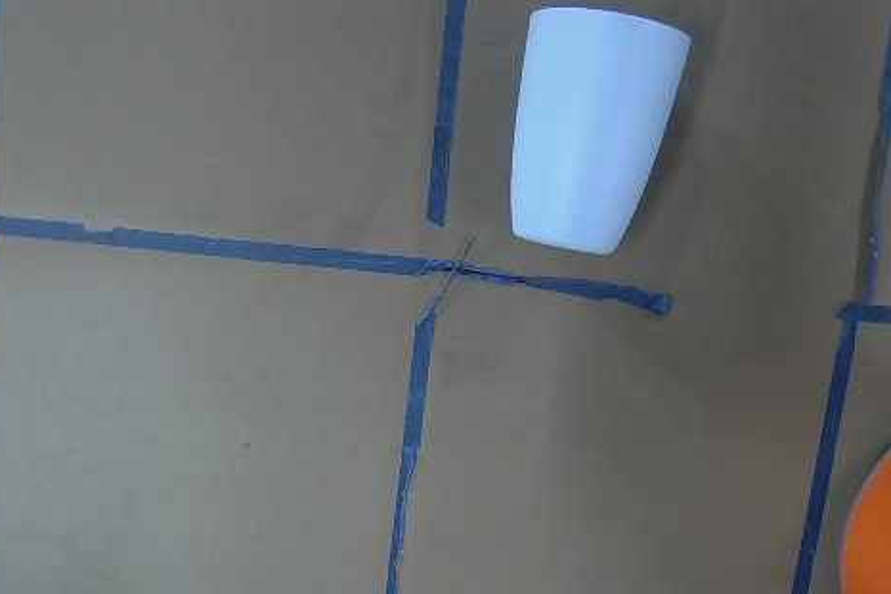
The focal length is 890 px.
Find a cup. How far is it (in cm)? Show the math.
Position in the image: (595, 127)
Opposite edges: (567, 249), (615, 9)
Size in the image = sqrt((615 - 567)^2 + (249 - 9)^2) = 245 px
Real size: about 10.9 cm
Depth = focal length * real size / size in the image = 890 * 10.9 / 245 = 39.6 cm
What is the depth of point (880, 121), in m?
0.480
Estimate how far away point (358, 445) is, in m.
0.504
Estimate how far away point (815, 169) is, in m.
0.484
